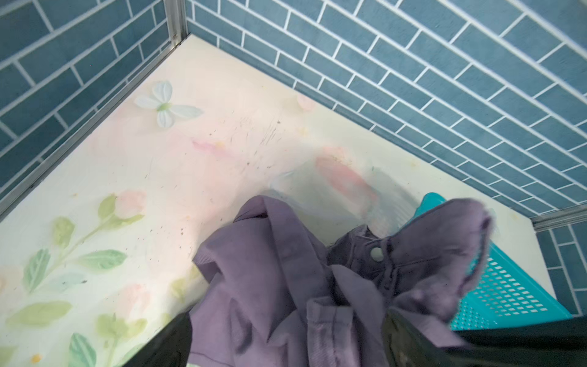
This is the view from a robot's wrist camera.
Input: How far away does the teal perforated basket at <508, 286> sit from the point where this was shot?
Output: 0.394 m.
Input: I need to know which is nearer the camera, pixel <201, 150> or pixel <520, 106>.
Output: Pixel <201, 150>.
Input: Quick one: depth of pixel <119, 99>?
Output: 0.417 m.
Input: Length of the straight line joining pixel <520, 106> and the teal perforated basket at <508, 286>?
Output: 0.354 m.
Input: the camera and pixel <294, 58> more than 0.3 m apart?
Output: Yes.
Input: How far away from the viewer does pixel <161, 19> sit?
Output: 0.470 m.
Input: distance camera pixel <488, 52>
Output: 0.391 m.
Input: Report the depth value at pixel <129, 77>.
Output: 0.443 m.
